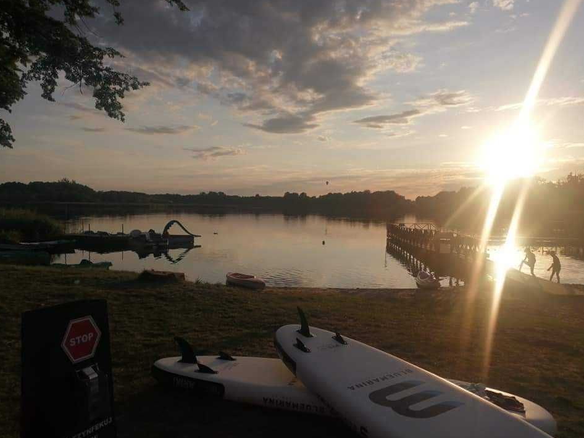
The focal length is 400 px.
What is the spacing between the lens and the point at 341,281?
32.1 metres

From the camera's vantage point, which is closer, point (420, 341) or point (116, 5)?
point (420, 341)

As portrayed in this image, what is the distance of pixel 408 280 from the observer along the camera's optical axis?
3419 centimetres

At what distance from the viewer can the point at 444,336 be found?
27.9 ft

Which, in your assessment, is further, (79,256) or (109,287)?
(79,256)

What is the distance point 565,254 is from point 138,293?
51330 millimetres

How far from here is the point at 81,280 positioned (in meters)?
13.0

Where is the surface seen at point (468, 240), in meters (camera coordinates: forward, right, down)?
(39.87, 17.43, 2.12)

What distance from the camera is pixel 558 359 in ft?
23.7

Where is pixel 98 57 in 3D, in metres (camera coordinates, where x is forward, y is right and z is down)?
(9.45, -4.54, -3.78)

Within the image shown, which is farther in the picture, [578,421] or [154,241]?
[154,241]

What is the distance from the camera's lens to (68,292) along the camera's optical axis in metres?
10.7

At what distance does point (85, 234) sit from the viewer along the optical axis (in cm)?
5322

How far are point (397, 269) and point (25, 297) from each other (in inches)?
1405

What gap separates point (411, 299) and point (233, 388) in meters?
11.5

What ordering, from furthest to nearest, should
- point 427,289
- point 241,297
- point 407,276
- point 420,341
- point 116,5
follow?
1. point 407,276
2. point 427,289
3. point 241,297
4. point 116,5
5. point 420,341

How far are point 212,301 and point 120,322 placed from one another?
289cm

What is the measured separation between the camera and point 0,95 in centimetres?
1045

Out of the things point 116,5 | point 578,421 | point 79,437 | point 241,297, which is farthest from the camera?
point 241,297

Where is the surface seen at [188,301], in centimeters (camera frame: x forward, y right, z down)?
(1079, -277, 221)

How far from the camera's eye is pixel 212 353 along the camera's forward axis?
6734mm

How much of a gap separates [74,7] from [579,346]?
13.4 meters

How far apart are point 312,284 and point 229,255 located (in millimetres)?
18254
